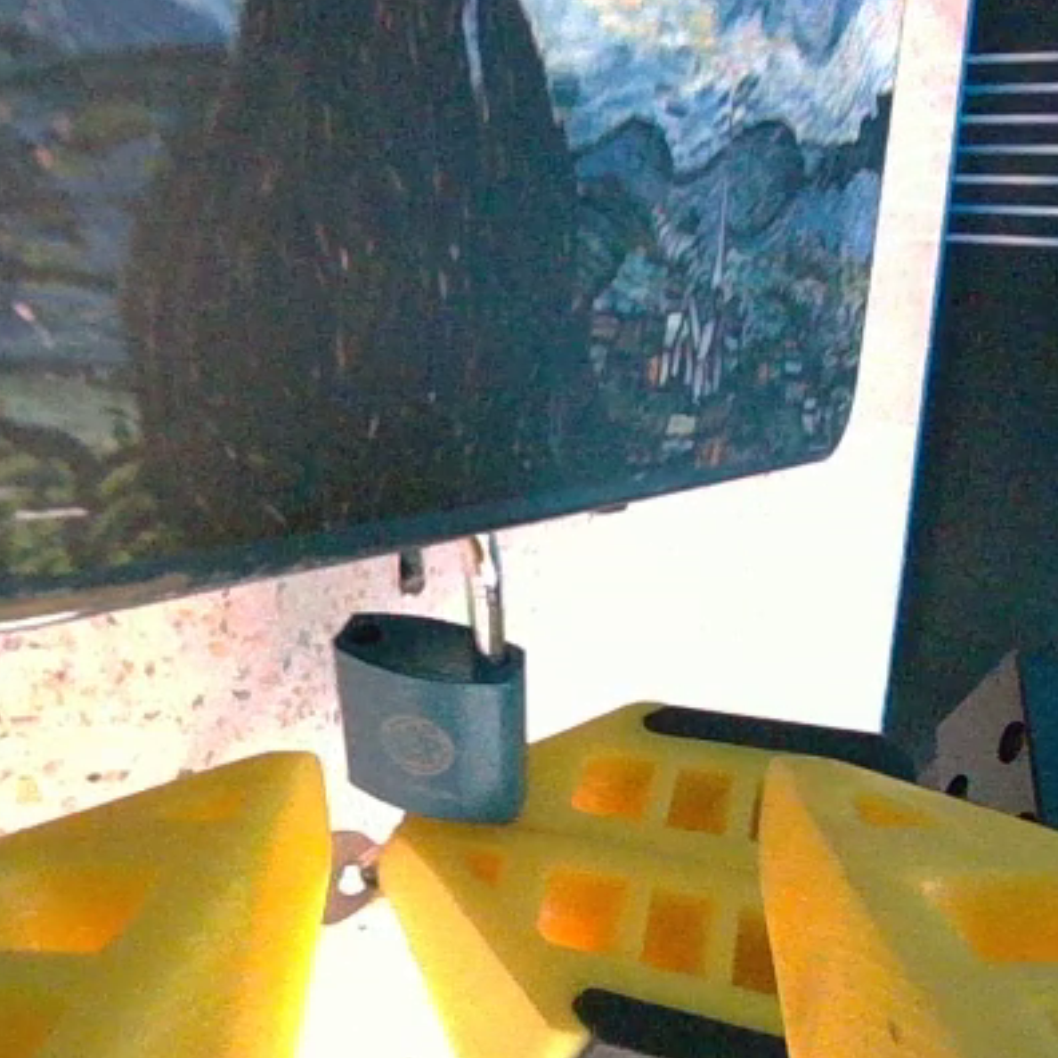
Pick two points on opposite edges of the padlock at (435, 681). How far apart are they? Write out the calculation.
Physical size ≈ 2.4 cm
Edge pixels: (337, 681), (524, 681)
Apparent size = 524 − 337 = 187 px
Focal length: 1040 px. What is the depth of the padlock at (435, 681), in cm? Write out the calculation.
Depth = focal length × physical size ÷ apparent size = 1040 × 2.4 ÷ 187 = 13.3 cm
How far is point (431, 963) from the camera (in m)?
0.138
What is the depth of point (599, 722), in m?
0.154
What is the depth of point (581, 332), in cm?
9.3
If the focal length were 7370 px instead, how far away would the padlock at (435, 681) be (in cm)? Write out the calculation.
Depth = focal length × physical size ÷ apparent size = 7370 × 2.4 ÷ 187 = 94.6 cm
